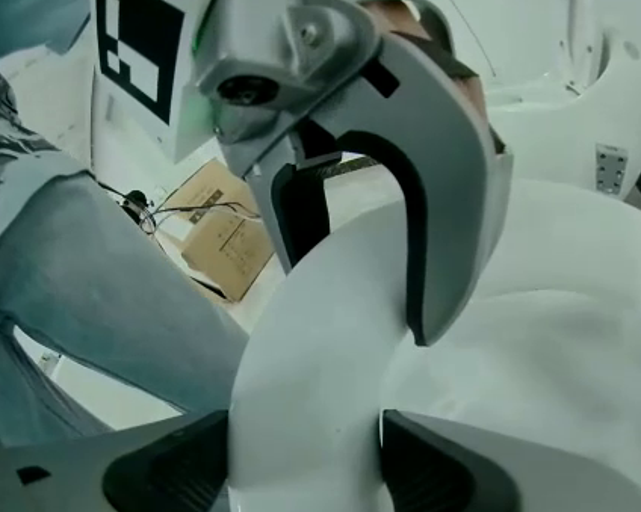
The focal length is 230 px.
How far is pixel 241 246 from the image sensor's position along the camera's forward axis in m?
1.321

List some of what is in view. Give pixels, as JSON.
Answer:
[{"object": "bowl", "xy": [582, 355]}]

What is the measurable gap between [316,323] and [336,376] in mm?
21

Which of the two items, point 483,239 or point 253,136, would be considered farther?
point 253,136

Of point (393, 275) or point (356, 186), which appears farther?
point (356, 186)

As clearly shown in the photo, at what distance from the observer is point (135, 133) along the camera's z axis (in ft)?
9.446

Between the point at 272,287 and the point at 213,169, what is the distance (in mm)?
770

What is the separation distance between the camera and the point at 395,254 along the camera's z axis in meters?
0.103

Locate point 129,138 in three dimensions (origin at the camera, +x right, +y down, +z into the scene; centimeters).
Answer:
(-302.4, -206.6, 291.9)

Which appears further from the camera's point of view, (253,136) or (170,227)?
(170,227)

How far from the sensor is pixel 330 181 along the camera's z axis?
2025 mm

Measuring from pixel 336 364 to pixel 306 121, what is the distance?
86mm

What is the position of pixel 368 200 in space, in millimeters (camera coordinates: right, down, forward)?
(312, -372, 1502)

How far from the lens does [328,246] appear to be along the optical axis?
100mm

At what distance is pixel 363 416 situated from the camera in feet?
0.228

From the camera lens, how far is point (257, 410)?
6.3 centimetres

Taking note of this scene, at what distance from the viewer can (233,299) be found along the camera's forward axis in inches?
50.67

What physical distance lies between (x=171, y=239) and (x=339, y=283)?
119.8 centimetres
